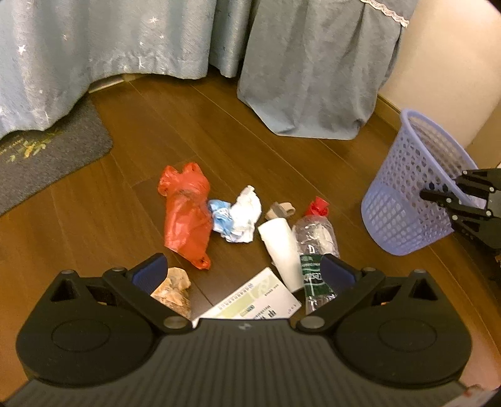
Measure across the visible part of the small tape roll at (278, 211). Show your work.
Physical span ≈ 4.3 cm
Opposite edges: (267, 211), (295, 209)
Span in the image = √((295 - 267)² + (211 - 209)²) = 28 px
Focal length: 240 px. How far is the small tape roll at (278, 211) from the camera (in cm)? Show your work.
Distance = focal length × physical span / span in the image = 240 × 4.3 / 28 = 36.9 cm
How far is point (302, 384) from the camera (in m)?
0.040
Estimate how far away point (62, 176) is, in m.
0.295
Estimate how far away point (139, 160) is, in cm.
35.6
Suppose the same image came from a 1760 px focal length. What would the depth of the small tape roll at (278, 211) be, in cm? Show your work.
Distance = focal length × physical span / span in the image = 1760 × 4.3 / 28 = 270.3 cm
